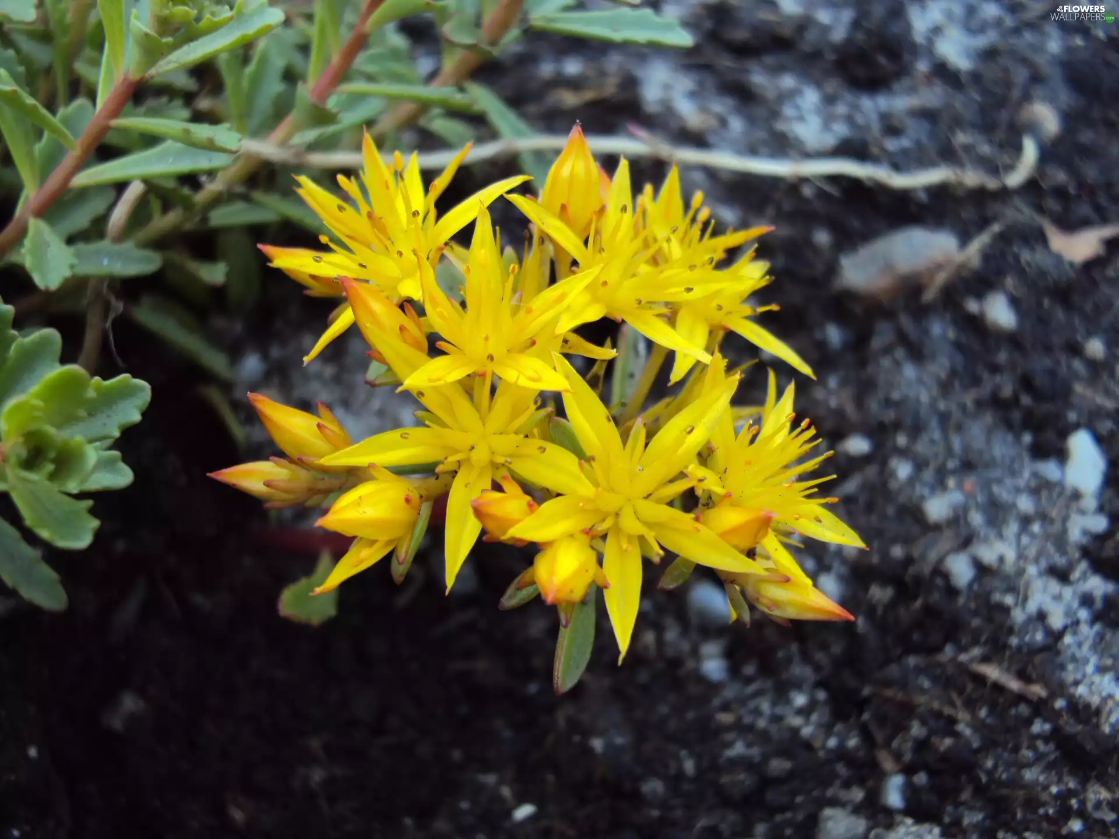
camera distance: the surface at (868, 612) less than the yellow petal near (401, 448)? No.
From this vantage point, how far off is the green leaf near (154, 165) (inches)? Somewhere near 4.0 inches.
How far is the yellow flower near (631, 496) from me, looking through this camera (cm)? Close to 9.1 centimeters.
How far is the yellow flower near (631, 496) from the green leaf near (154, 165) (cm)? Approximately 4.3 centimeters.
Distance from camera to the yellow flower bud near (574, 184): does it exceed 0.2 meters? No.
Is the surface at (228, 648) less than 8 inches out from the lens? Yes.
